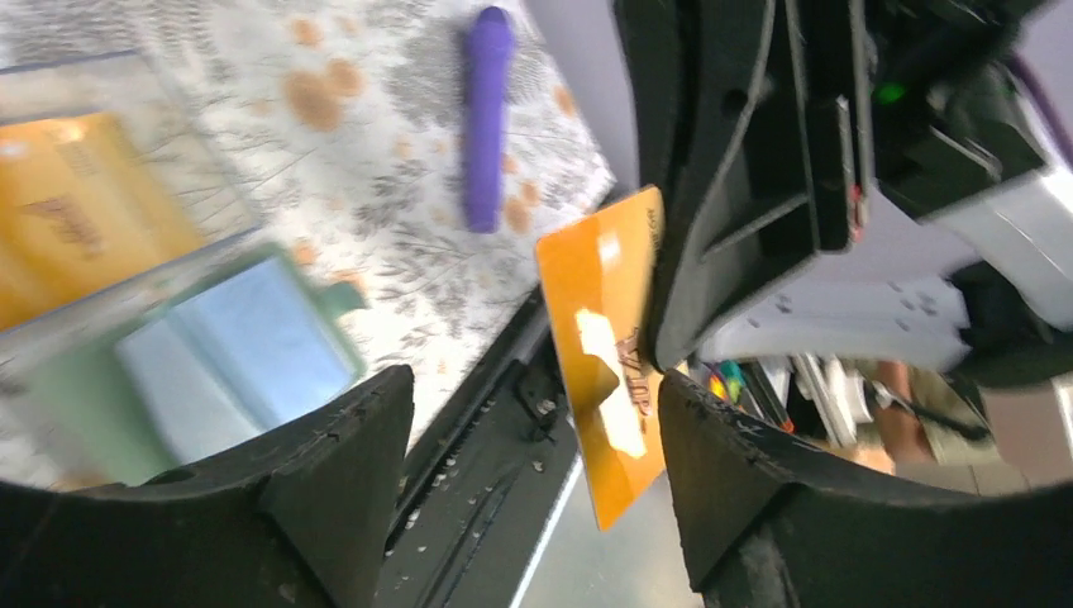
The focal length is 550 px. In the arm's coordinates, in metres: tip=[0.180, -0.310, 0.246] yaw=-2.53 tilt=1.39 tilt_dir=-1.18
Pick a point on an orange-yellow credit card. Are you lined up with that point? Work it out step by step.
Orange-yellow credit card: at (597, 256)
Going straight down, the gripper lands at: (531, 378)
Error right in the picture ≈ -0.003 m
Error up in the picture ≈ 0.028 m
Picture right, in the arm's axes = (cos(yaw), sin(yaw)) = (cos(-2.53), sin(-2.53)) = (-0.819, -0.574)
Picture up, in the arm's axes = (-sin(yaw), cos(yaw)) = (0.574, -0.819)
Move = error right × picture right + error up × picture up = -0.003 × (-0.819, -0.574) + 0.028 × (0.574, -0.819) = (0.019, -0.021) m
Goal = tip + move = (0.180, -0.310) + (0.019, -0.021) = (0.199, -0.331) m
Distance to move = √(0.019² + (-0.021)²) = 0.028 m
Lined up (within 0.02 m)? 0.028 ≥ 0.02, so no
